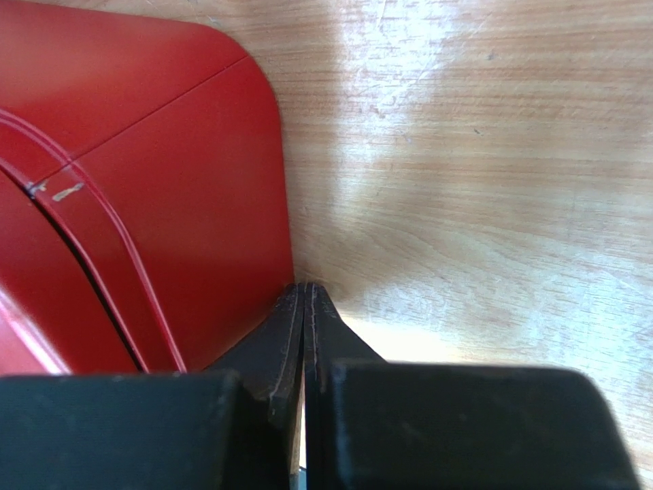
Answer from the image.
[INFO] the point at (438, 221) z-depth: 4.4 inches.
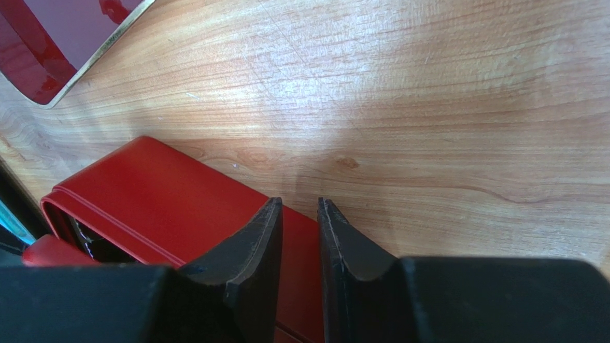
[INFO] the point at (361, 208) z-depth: 5.7 inches.
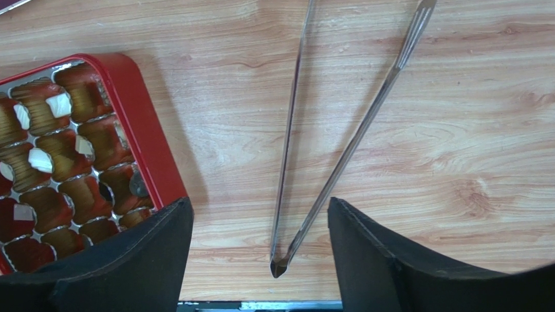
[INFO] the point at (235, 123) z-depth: 12.0 inches.
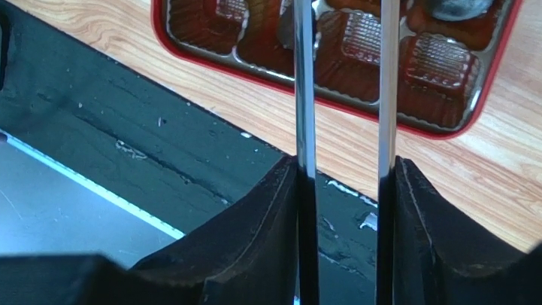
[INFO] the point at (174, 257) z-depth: 3.1 inches.
